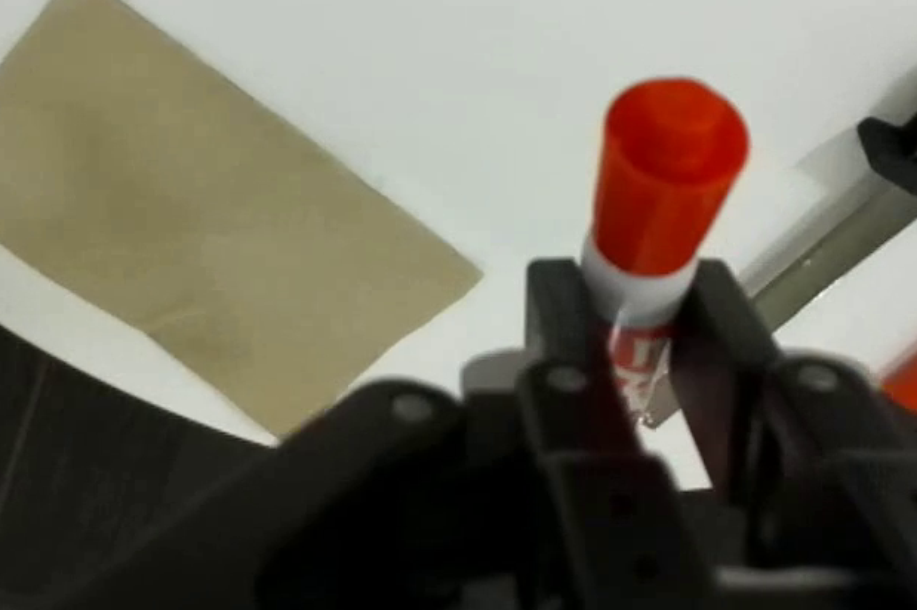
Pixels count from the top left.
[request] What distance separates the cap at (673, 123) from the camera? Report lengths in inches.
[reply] 5.1 inches
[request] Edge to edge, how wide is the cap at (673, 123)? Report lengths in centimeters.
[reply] 1.6 centimeters
